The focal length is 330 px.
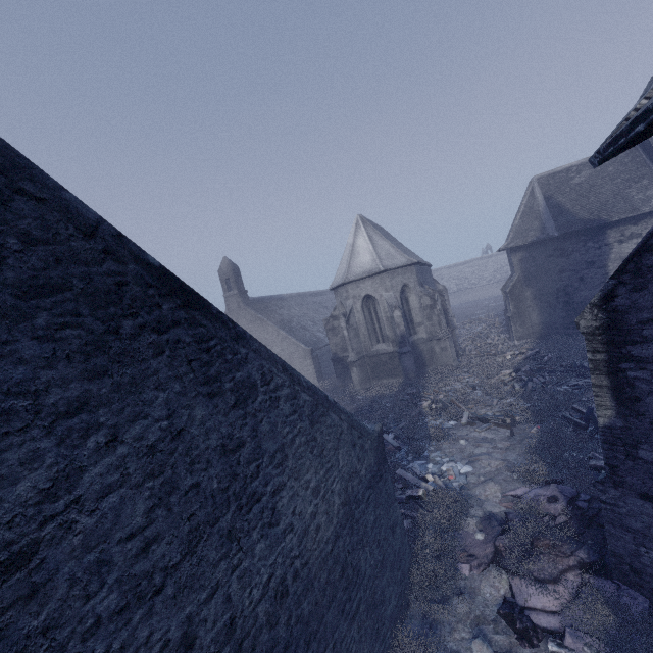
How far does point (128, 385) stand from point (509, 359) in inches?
841

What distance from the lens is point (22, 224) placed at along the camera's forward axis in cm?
233

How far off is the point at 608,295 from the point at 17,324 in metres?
6.54

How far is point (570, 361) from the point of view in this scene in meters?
17.1

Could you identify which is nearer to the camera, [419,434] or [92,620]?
[92,620]

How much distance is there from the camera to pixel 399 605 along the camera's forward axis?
6.12 metres

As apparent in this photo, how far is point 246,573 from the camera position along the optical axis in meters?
3.37

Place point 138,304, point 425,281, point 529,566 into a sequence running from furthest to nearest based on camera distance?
point 425,281 → point 529,566 → point 138,304

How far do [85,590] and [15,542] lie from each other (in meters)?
0.59

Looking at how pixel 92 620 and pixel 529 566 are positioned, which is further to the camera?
pixel 529 566

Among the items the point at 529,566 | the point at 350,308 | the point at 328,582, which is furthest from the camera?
the point at 350,308

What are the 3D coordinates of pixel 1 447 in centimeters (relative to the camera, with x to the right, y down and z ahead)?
(-200, 74, 201)

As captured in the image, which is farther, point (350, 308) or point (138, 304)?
point (350, 308)

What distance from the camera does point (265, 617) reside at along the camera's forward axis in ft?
11.5

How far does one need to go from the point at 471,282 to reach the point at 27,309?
77769 millimetres

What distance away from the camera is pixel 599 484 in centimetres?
537

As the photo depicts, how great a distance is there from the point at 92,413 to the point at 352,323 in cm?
1999

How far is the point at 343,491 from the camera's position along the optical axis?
5.32 metres

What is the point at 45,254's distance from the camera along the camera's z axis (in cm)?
241

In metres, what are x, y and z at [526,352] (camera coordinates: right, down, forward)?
(12.27, 1.59, 19.98)

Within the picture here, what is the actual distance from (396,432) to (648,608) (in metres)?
9.35

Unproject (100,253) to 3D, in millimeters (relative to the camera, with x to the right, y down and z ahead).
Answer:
(-1902, -614, 2748)

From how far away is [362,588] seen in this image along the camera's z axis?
17.3 ft
